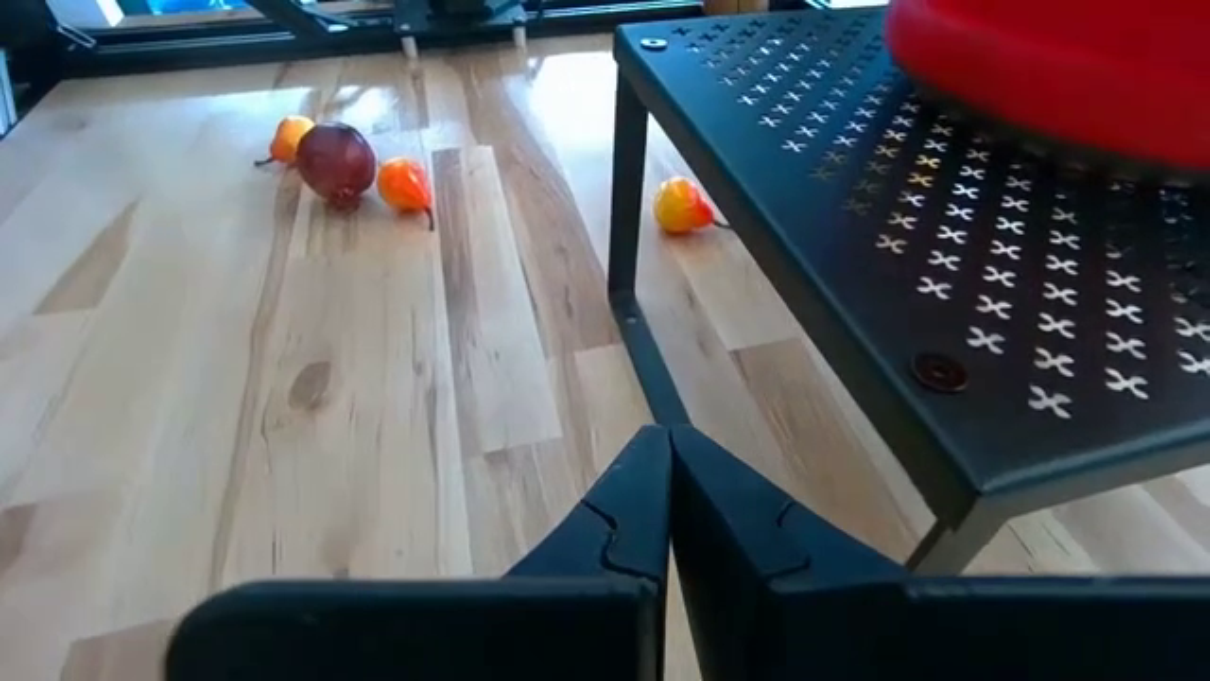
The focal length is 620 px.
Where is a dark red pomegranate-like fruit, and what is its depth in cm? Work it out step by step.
Pixel: (337, 163)
Edge pixels: (315, 190), (359, 133)
Span in pixels = sqrt((359 - 315)**2 + (190 - 133)**2) = 72 px
True span ~ 4.5 cm
Distance from the camera = focal length * true span / span in pixels = 620 * 4.5 / 72 = 38.8 cm
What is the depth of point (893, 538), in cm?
23.1
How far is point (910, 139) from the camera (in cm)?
17.5
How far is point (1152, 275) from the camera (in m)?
0.129
